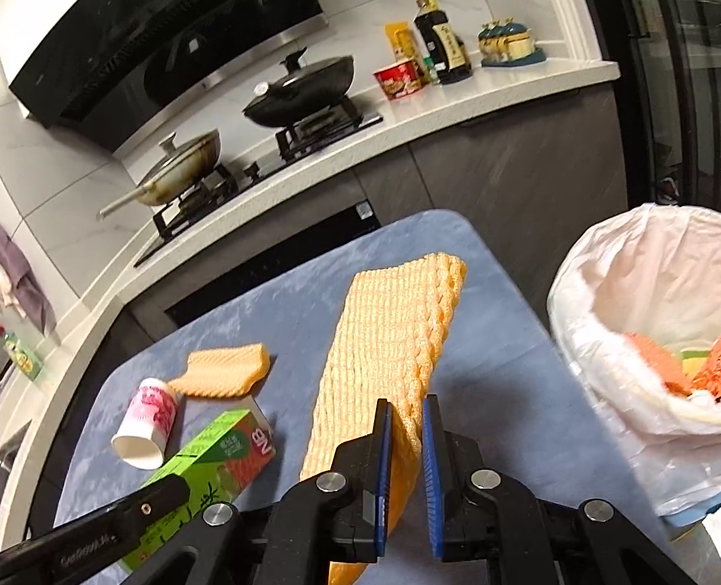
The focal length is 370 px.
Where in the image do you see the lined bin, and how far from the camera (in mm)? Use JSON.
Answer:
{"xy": [682, 336], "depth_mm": 310}

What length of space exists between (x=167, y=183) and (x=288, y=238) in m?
0.415

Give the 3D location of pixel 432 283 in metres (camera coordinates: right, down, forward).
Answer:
(0.026, -0.004, 0.134)

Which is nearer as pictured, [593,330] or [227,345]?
[593,330]

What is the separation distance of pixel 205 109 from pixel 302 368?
3.800ft

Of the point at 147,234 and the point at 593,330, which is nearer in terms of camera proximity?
the point at 593,330

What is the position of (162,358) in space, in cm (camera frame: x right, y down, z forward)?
(-30.3, 9.3, 49.3)

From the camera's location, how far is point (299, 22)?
0.910 meters

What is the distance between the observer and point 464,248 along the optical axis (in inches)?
14.08

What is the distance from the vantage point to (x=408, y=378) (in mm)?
119

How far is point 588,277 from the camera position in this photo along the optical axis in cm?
28.1

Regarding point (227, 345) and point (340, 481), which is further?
point (227, 345)

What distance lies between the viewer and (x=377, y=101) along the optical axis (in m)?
1.068

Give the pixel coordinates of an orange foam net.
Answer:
(380,336)

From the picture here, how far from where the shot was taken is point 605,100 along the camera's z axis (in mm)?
608

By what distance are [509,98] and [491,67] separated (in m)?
0.435

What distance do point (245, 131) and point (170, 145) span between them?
340 mm

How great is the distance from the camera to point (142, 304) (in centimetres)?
83.8

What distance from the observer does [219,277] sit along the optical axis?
2.691 ft
